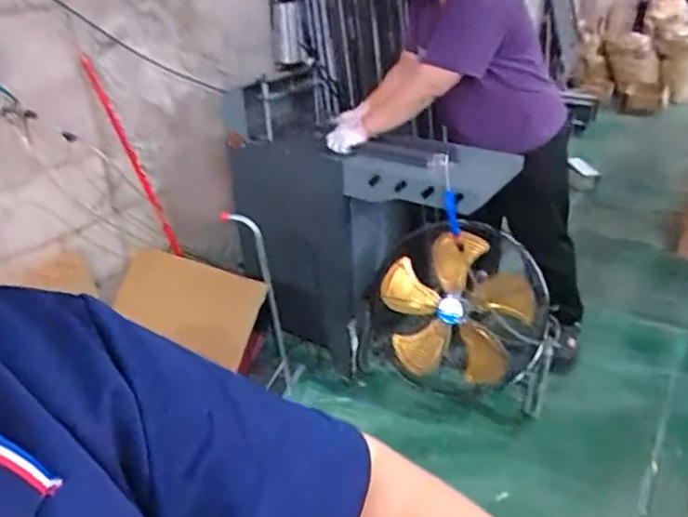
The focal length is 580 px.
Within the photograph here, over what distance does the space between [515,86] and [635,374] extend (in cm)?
103.4

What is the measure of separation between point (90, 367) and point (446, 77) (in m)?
1.40

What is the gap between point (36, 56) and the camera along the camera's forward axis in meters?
1.48

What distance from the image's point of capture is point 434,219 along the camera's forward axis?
166.0 cm

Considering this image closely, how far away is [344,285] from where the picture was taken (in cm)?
173.6

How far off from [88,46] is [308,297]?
35.91 inches

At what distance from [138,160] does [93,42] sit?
0.31 m

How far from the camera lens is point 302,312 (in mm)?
1855

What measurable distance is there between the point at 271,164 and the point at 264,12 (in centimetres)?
43.0

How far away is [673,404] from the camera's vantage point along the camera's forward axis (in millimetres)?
1785

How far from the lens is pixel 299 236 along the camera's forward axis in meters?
1.73

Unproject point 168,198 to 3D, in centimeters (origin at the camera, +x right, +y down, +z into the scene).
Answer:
(-55.4, -18.9, 183.1)

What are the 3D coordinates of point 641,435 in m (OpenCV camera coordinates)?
(0.815, 0.486, 1.590)

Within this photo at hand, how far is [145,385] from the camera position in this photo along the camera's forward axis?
0.23 m

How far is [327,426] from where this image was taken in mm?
327

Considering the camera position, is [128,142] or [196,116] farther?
[196,116]

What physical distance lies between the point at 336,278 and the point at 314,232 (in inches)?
6.03

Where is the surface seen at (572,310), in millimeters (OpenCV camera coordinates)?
(771, 174, 1959)

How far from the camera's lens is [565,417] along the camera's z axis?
170.9cm

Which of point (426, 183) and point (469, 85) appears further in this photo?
point (469, 85)
